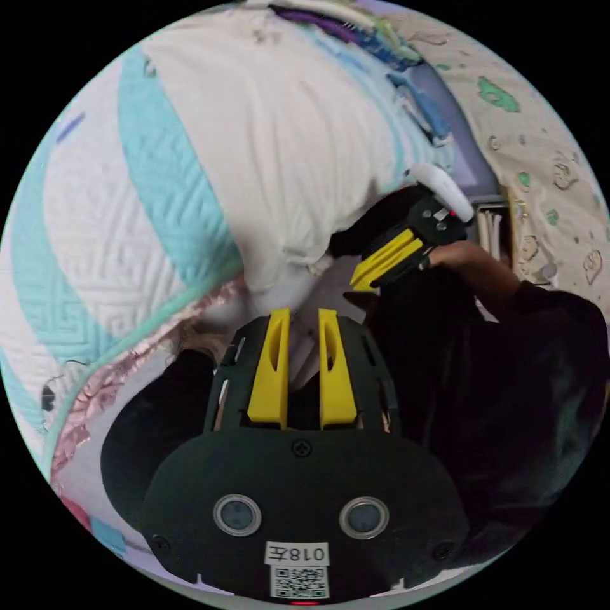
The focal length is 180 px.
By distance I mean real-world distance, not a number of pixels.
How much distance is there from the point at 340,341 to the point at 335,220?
23.4 cm

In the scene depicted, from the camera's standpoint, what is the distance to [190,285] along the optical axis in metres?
0.143

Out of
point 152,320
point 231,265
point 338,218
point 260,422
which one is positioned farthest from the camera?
point 338,218

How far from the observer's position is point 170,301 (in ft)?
0.438

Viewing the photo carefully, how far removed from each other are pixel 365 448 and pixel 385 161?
41.0cm

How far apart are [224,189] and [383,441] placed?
0.186 metres

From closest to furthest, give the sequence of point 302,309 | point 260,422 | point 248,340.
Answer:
point 260,422, point 248,340, point 302,309

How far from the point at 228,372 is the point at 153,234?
0.114 metres

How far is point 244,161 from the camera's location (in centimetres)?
11.6

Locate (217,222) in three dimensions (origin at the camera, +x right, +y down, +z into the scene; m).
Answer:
(-0.076, -0.075, 0.131)

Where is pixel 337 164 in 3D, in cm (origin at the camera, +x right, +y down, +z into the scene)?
(4.0, -19.1, 18.7)

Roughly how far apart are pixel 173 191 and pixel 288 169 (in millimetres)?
113

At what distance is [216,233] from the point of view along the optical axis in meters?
0.135

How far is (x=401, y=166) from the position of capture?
0.300 m

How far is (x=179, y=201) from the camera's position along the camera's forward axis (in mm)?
98

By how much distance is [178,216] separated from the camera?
0.103 meters

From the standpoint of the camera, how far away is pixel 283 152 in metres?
0.135

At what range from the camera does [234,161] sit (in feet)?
0.365

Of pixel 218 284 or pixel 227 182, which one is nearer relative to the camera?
pixel 227 182

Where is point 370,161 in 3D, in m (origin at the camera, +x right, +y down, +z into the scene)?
(0.107, -0.248, 0.226)

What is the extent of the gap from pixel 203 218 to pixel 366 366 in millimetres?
156

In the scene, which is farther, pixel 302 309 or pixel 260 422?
pixel 302 309
